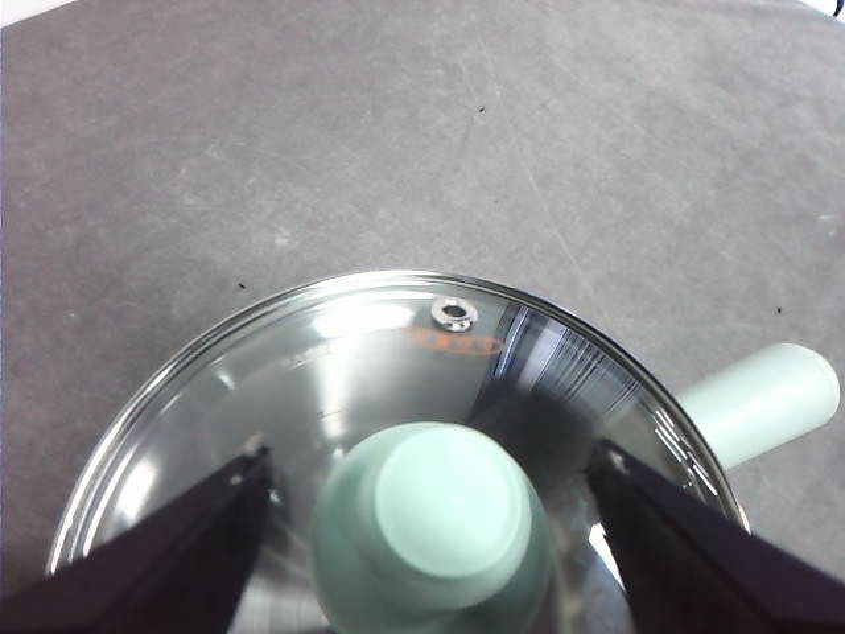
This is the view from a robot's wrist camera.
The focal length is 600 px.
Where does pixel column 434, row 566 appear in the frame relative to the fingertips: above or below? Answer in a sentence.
In the frame, pixel column 434, row 566 is below the fingertips.
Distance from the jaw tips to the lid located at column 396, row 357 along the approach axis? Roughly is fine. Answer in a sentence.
In the pointing direction, the distance still to close between the jaws and the lid located at column 396, row 357 is 4 cm.
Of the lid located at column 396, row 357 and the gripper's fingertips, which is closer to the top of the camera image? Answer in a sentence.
The lid located at column 396, row 357 is nearer the top of the camera image than the gripper's fingertips.
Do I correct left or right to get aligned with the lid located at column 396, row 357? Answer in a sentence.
Measured against the claw, the lid located at column 396, row 357 lies left.
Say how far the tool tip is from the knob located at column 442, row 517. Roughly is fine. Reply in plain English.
Straight-line range from the fingertips to the knob located at column 442, row 517: 2 cm.
